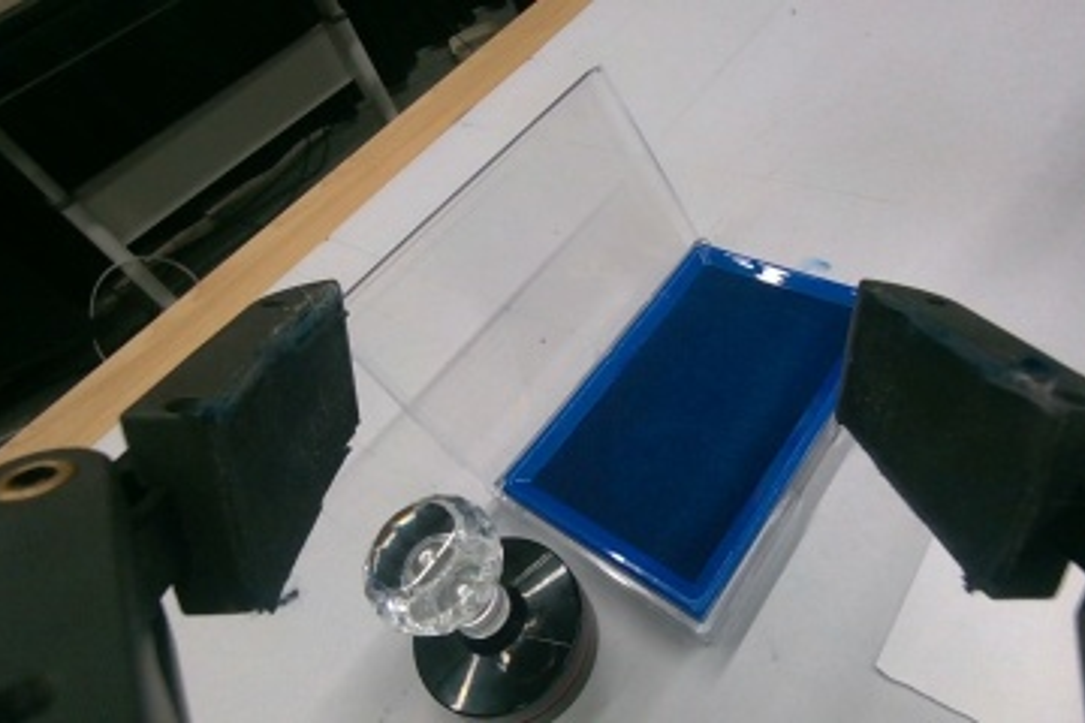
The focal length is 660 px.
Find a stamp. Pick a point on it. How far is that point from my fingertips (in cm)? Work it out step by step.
Where the fingertips would meet: at (593, 334), depth: about 10.8 cm
Stamp: at (474, 604), depth: about 15.8 cm
Ahead = object depth - fingertip depth = 15.8 - 10.8 = 5.0 cm
Right of the fingertips: about -2.7 cm
Down from the fingertips: about 6.3 cm
Total distance = sqrt(ahead^2 + right^2 + down^2) = sqrt(5.0^2 + (-2.7)^2 + 6.3^2) = 8.5 cm
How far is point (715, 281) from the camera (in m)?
0.261
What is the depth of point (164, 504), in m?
0.068
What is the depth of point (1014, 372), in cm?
7.4
